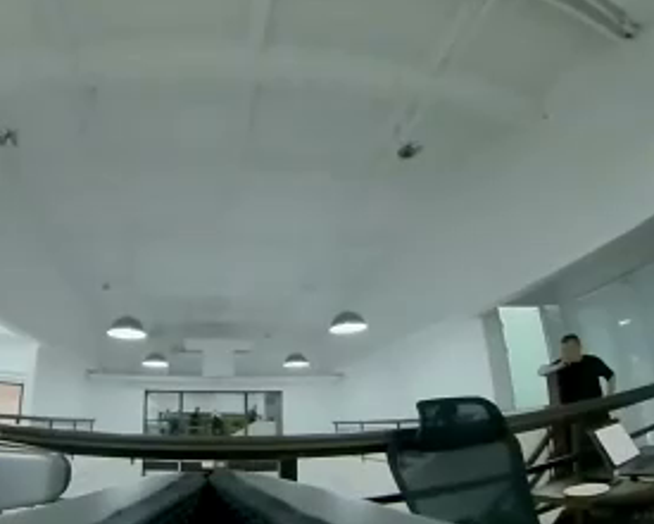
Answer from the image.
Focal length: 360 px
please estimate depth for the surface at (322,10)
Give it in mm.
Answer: 2310 millimeters
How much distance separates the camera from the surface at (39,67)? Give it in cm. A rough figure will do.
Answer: 199 centimeters
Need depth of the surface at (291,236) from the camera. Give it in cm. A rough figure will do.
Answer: 469 centimeters
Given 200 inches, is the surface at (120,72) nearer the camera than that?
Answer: yes
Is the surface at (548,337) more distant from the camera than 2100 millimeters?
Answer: yes
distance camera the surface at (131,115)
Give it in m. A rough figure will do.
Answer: 2.66 meters
